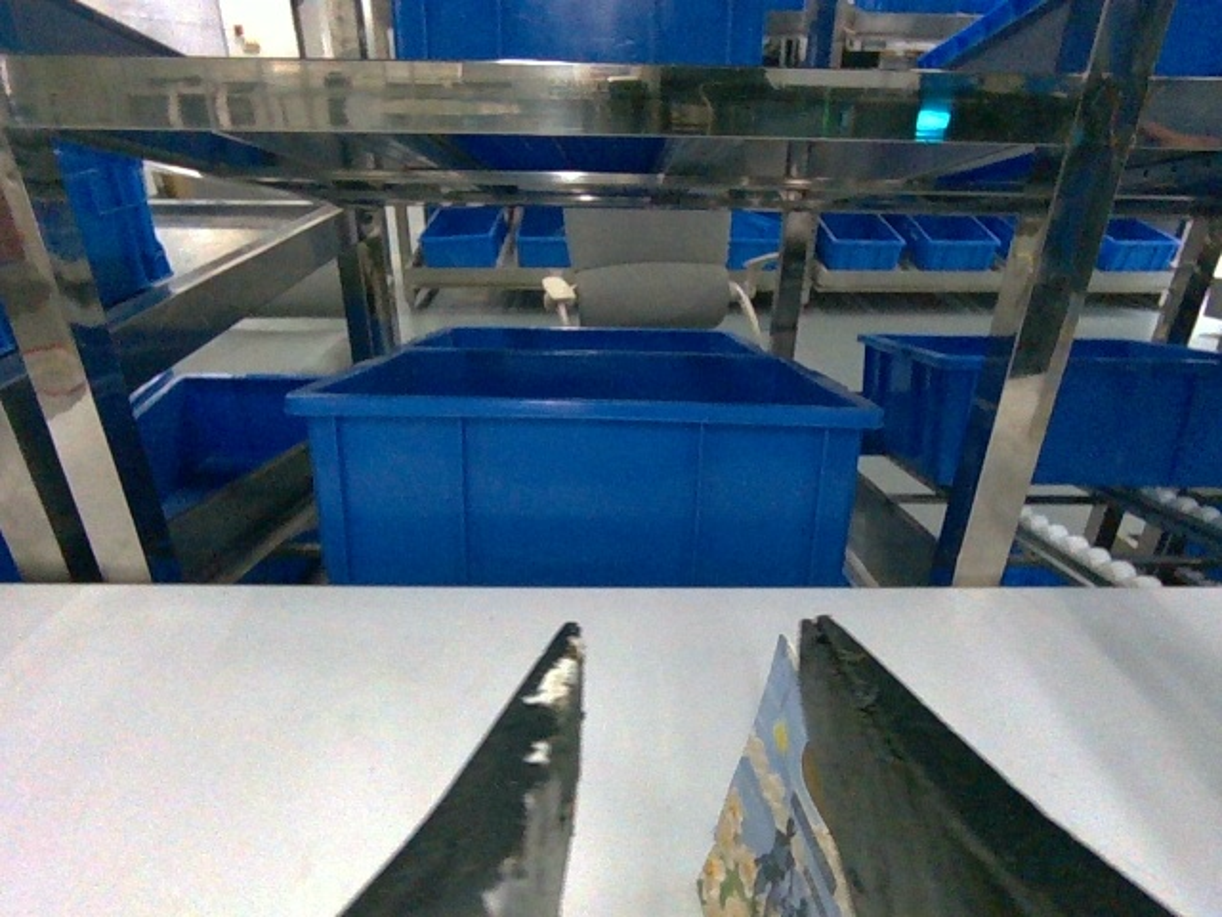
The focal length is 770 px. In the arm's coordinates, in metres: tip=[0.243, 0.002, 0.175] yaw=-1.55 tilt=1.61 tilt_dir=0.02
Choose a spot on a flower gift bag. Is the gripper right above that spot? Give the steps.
Flower gift bag: pixel (764, 822)
Where the gripper would land: below the image
Error right in the image ~ 0.048 m
Error up in the image ~ 0.124 m
Image right, in the arm's axes = (cos(yaw), sin(yaw)) = (cos(-1.55), sin(-1.55)) = (0.021, -1.000)
Image up, in the arm's axes = (-sin(yaw), cos(yaw)) = (1.000, 0.021)
Move = error right * image right + error up * image up = 0.048 * (0.021, -1.000) + 0.124 * (1.000, 0.021) = (0.125, -0.045) m
Goal = tip + move = (0.243, 0.002) + (0.125, -0.045) = (0.368, -0.043) m
Length of the move = sqrt(0.125**2 + (-0.045)**2) = 0.133 m
Lined up (within 0.02 m)? 0.133 >= 0.02, so no
